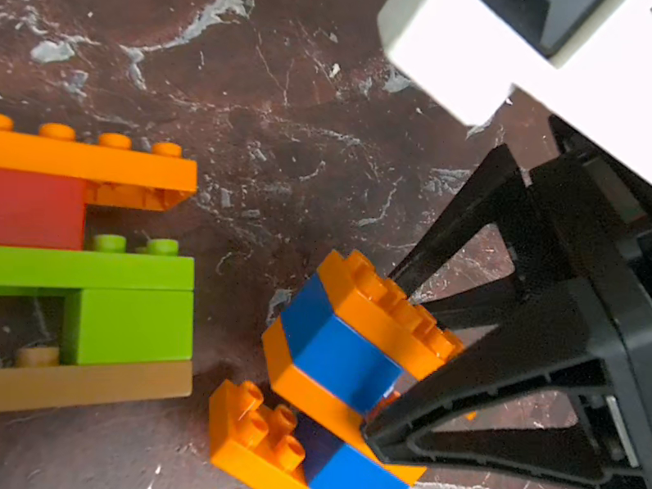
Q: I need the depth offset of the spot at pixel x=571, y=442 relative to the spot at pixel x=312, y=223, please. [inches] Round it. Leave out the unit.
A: -3
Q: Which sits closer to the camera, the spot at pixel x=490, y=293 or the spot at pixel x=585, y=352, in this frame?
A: spot at pixel x=585, y=352
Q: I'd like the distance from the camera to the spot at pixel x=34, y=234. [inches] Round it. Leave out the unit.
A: 6
